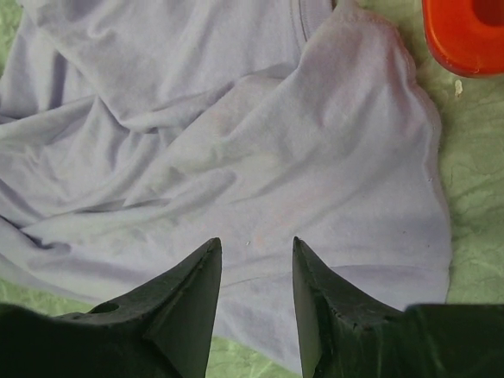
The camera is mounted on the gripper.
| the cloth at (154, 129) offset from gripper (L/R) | Left 8.2 centimetres |
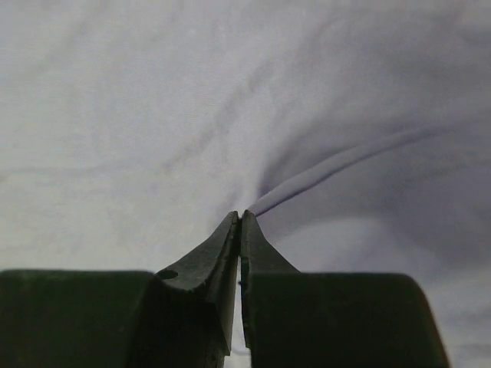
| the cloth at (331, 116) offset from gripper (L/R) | Right 4.8 centimetres |
